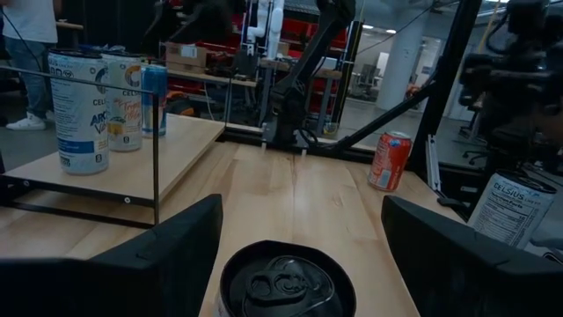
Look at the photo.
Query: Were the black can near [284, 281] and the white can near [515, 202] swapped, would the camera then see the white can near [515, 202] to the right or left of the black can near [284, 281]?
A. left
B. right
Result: A
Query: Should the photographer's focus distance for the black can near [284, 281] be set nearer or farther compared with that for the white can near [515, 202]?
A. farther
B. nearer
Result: B
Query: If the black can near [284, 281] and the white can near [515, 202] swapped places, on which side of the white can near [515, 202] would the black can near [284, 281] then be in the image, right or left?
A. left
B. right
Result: B
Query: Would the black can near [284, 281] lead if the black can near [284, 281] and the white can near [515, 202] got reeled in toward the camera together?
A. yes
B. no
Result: A
